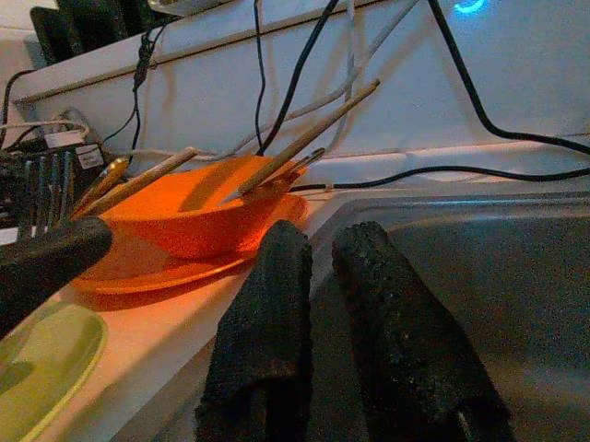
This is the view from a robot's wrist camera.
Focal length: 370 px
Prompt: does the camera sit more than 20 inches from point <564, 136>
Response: nope

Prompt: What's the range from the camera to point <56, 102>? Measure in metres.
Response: 0.640

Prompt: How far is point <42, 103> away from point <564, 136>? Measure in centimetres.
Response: 77.0

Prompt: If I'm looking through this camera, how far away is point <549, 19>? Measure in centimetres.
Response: 30.9

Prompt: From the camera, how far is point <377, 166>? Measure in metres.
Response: 0.421

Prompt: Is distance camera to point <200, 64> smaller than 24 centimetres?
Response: nope

